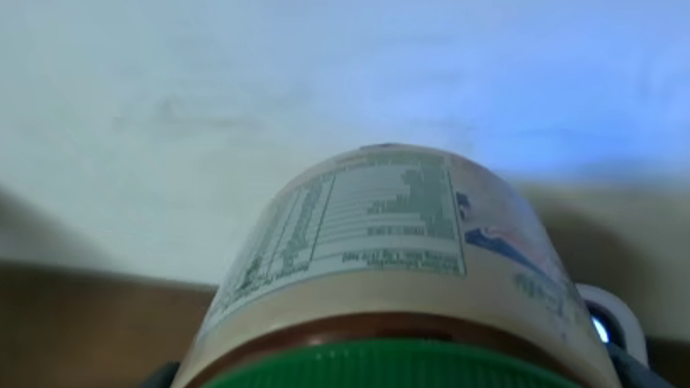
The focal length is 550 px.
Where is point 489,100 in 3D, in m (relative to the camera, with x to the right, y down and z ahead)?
(0.053, -0.034, 0.201)

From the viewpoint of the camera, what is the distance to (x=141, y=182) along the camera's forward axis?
30.2 cm

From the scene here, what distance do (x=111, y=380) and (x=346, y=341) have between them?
34.0 cm

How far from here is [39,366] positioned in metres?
0.37

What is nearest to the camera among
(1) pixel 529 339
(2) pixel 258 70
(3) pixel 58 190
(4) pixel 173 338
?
(1) pixel 529 339

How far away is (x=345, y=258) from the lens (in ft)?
0.23

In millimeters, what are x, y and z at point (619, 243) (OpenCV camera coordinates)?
(121, 22, 234)

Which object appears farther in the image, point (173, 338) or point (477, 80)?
point (173, 338)

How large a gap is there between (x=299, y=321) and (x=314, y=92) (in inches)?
6.66

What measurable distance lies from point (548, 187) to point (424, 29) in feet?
0.28

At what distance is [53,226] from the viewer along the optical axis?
372 mm

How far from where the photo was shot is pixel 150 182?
11.81 inches

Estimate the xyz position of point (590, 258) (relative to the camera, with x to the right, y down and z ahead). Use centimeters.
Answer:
(11.4, 3.0, 24.6)

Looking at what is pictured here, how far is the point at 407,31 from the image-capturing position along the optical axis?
0.19m

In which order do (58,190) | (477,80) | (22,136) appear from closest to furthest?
(477,80) → (22,136) → (58,190)

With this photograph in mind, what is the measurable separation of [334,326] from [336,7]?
0.503ft

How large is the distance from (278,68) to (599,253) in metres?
0.16

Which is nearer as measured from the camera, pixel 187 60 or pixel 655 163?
pixel 655 163

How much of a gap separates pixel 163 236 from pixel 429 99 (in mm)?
202

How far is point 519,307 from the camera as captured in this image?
0.06m

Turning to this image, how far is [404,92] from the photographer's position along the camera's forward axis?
0.21 metres

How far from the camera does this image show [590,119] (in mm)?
193
